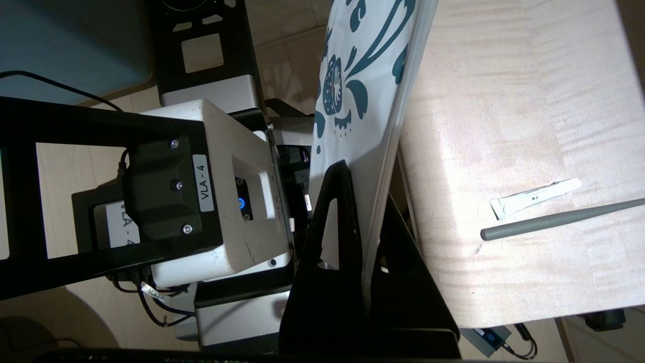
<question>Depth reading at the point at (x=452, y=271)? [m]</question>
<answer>Roughly 0.299 m.</answer>
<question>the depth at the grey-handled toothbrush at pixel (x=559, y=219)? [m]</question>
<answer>Roughly 0.280 m.</answer>
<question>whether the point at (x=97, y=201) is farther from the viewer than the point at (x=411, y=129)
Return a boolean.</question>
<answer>True</answer>
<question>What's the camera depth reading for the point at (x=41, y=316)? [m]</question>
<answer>Roughly 1.199 m.</answer>
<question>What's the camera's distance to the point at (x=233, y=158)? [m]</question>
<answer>Roughly 0.308 m.</answer>
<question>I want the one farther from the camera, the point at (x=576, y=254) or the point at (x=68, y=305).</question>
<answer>The point at (x=68, y=305).</answer>
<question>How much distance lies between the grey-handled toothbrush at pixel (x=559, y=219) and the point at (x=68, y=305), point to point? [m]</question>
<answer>Roughly 1.511 m.</answer>
